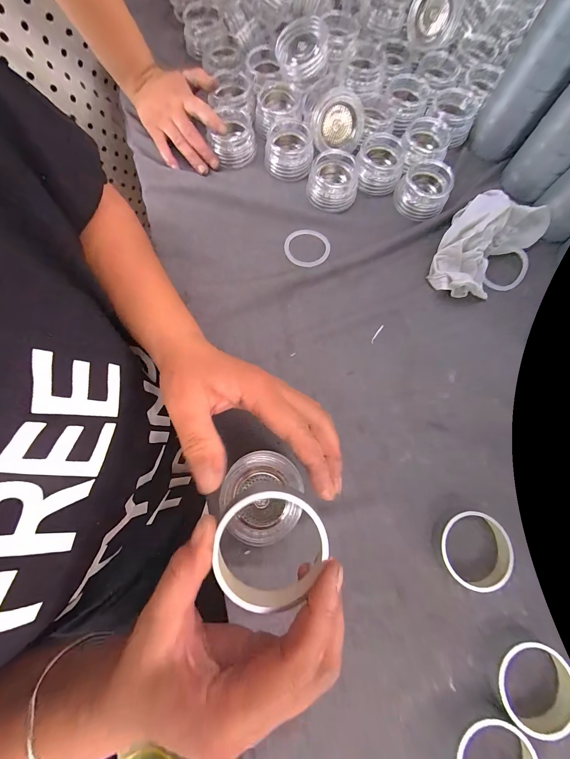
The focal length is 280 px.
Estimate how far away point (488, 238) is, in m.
0.292
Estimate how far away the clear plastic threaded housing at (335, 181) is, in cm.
34.7
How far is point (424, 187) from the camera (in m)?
0.324
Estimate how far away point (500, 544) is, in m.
0.245
